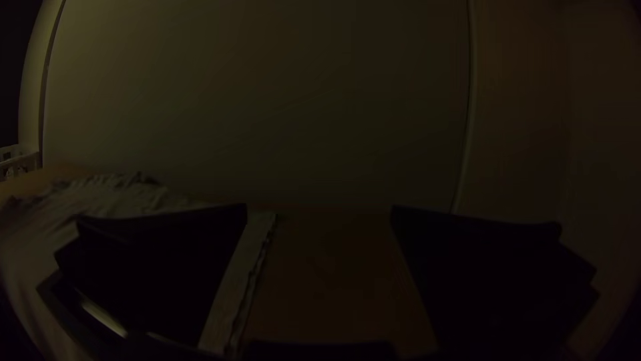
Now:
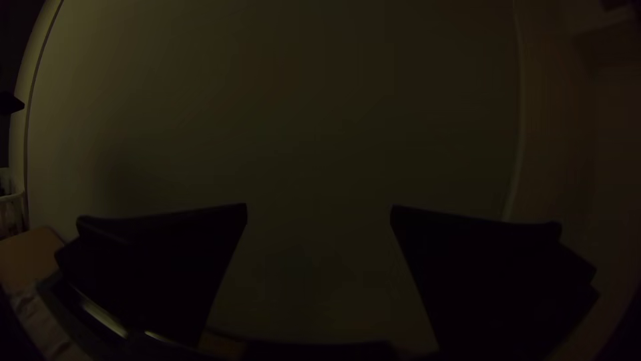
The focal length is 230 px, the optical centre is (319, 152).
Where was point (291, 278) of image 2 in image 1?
[296, 124]
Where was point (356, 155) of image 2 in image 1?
[337, 27]
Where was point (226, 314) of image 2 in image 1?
[239, 177]
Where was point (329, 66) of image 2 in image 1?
out of view
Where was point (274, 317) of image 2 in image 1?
[282, 170]
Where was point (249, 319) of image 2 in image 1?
[260, 177]
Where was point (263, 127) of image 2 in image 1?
[271, 15]
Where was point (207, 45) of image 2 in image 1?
out of view
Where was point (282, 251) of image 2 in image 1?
[287, 99]
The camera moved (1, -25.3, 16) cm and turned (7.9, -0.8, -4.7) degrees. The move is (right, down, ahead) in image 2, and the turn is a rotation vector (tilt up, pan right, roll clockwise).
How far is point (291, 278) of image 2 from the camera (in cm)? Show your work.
Match in image 1: (296, 124)
Lens distortion: too large to triangulate
Depth by eye ≈ 41.7 cm
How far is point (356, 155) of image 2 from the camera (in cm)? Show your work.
Match in image 1: (337, 27)
Lens distortion: too large to triangulate
Depth by eye ≈ 42.2 cm
